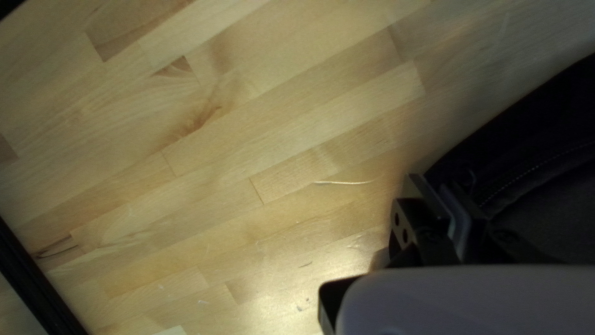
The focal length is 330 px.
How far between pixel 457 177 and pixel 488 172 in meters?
0.021

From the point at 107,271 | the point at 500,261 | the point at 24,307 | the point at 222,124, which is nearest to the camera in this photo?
the point at 500,261

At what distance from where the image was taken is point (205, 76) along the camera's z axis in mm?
267

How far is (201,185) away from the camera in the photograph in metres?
0.297

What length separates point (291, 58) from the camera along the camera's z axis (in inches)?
9.95

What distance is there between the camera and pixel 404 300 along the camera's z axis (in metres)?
0.074

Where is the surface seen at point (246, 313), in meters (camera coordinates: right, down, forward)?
(-0.049, 0.139, 0.331)

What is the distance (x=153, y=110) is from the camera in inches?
11.16

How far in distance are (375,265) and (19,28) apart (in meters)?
0.370

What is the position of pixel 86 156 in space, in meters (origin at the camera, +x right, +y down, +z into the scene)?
(-0.196, -0.019, 0.308)

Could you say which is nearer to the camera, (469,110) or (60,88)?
(469,110)

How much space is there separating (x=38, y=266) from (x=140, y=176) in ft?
0.582

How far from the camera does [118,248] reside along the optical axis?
33.3 cm

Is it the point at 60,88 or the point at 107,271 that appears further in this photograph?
the point at 107,271

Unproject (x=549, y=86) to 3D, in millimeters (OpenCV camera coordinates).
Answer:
(174, -62, 224)

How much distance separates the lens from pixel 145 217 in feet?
1.040

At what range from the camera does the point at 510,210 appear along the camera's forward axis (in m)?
0.241

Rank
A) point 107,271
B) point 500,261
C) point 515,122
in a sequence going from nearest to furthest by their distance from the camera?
point 500,261, point 515,122, point 107,271

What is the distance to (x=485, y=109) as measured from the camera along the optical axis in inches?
9.49

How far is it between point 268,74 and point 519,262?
0.690 ft

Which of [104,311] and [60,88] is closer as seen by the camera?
[60,88]

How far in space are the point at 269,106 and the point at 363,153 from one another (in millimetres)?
85
